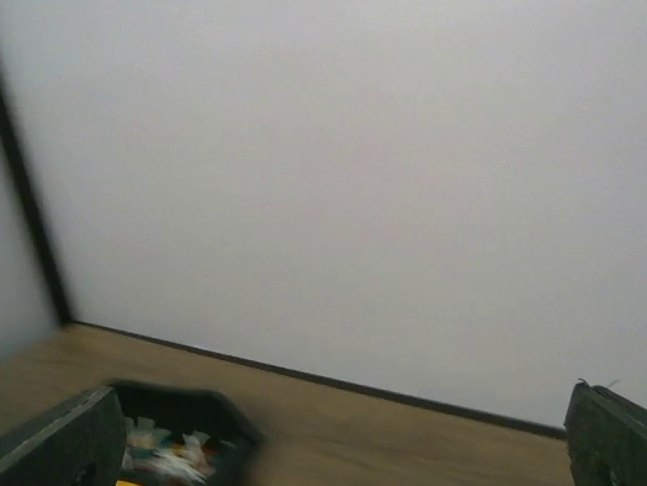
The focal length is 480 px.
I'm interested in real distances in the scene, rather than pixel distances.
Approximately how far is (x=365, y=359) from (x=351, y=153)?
26.1cm

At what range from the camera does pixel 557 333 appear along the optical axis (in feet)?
1.564

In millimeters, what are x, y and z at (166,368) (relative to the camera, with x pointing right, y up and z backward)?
(-222, -178, -687)

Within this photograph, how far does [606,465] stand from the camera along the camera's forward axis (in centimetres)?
8.0

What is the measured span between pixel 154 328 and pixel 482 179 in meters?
0.589

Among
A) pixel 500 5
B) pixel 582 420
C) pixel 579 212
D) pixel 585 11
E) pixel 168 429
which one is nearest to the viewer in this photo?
pixel 582 420

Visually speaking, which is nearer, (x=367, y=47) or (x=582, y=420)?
(x=582, y=420)

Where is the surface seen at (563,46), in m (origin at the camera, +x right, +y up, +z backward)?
(0.198, 0.162, -0.387)

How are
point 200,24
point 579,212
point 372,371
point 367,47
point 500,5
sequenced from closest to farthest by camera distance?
point 500,5 < point 579,212 < point 367,47 < point 200,24 < point 372,371

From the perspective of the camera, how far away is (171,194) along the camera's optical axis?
672mm

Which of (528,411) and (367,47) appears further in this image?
(528,411)

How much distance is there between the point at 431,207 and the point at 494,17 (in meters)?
0.184

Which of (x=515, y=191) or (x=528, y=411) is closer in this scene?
(x=515, y=191)

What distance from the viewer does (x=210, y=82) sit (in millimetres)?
573

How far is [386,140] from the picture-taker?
1.615 ft

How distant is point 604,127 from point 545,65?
7.2 centimetres

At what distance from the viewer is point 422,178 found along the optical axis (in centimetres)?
48.8

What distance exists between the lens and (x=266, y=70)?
530mm

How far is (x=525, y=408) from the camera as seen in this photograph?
1.717ft

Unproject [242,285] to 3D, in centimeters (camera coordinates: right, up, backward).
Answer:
(-11.2, -5.9, -66.8)

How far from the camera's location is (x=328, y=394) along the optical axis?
587 mm

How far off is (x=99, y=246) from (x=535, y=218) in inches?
26.32

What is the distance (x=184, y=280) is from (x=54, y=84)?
13.55 inches
